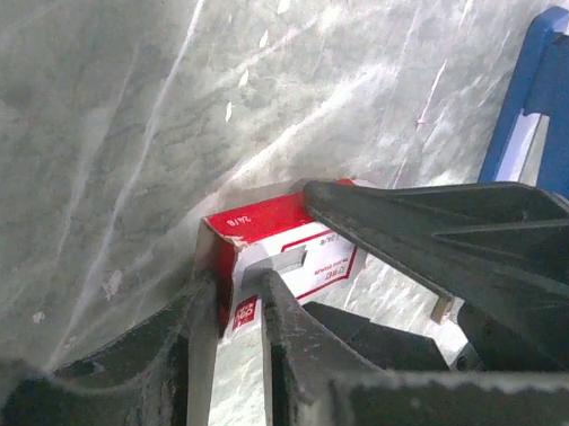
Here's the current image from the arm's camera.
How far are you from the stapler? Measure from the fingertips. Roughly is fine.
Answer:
20 centimetres
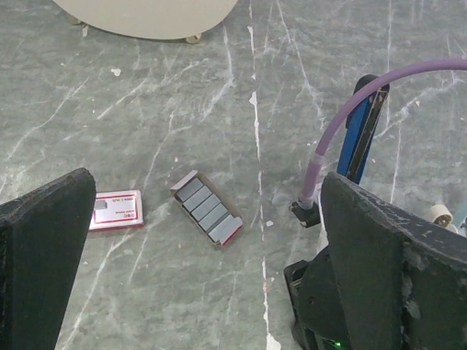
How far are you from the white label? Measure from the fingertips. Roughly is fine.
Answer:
28 centimetres
